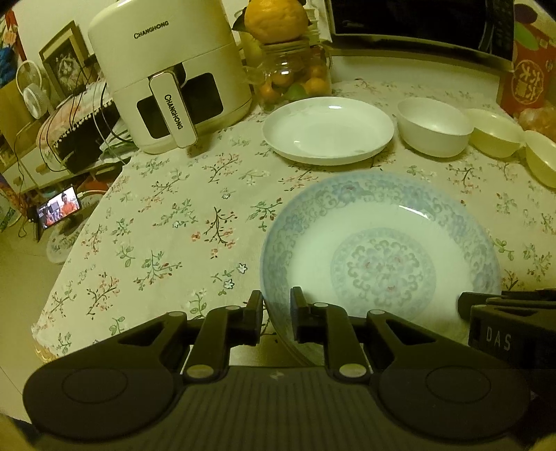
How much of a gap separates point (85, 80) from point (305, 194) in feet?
3.65

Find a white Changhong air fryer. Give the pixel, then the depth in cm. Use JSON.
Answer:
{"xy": [166, 72], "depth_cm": 25.9}

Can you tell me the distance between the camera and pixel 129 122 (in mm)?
360

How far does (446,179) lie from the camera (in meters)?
0.25

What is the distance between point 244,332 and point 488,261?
175mm

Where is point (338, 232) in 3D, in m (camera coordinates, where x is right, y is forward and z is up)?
(0.051, 0.206, 0.003)

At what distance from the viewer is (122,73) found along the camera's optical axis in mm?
282

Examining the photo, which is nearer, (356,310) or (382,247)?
(356,310)

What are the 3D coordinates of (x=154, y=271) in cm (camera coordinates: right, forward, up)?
(-12.3, 24.1, -3.7)

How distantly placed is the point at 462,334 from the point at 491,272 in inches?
1.95

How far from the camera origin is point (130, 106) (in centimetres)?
32.8

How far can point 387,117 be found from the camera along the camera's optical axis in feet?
0.98

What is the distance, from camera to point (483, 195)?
0.23m

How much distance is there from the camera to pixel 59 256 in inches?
21.05

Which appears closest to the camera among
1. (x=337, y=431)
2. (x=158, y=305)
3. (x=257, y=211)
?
(x=337, y=431)

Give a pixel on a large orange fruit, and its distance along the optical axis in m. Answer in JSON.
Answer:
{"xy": [276, 19], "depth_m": 0.273}

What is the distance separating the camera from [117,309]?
220 millimetres

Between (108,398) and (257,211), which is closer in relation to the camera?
(108,398)

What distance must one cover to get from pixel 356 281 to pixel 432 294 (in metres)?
0.06
